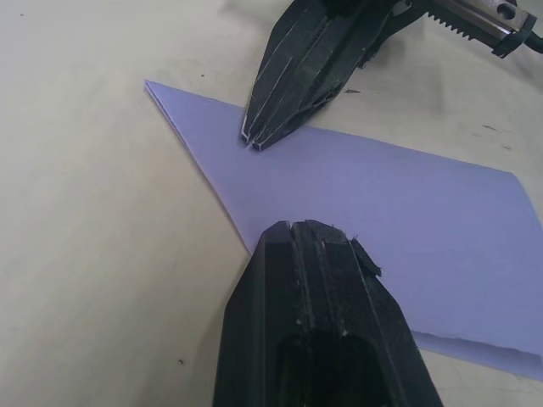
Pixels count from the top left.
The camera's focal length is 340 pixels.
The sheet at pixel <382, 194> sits 11.6 cm from the camera.
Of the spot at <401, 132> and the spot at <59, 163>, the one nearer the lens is the spot at <59, 163>.
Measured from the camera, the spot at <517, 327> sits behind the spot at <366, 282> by 2.7 cm.
